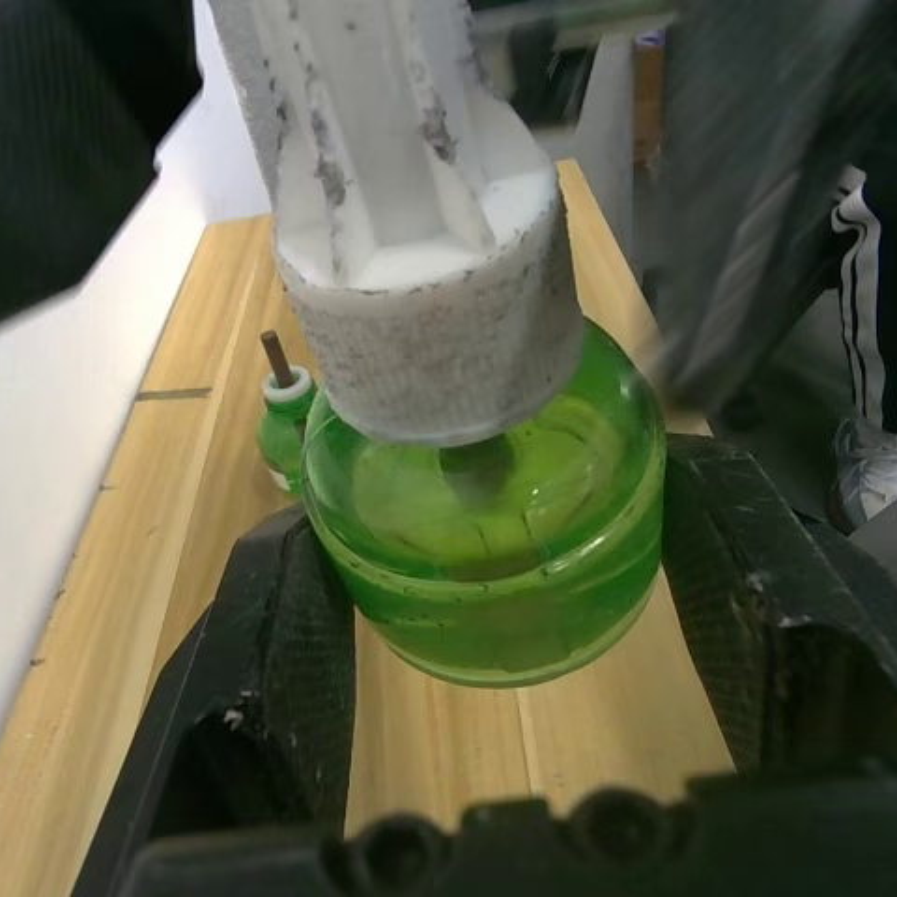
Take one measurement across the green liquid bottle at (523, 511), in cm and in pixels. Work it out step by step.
Real size ~ 3.7 cm
Endpoints: (335, 565), (664, 472)
Size in pixels = sqrt((664 - 335)**2 + (565 - 472)**2) = 342 px
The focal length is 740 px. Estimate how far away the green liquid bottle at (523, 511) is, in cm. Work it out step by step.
Distance from the camera = focal length * real size / size in pixels = 740 * 3.7 / 342 = 8.0 cm
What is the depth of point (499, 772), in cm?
22.2
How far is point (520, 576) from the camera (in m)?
0.075
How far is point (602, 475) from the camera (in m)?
0.075
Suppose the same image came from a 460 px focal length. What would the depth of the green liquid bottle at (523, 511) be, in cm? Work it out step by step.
Distance from the camera = focal length * real size / size in pixels = 460 * 3.7 / 342 = 5.0 cm
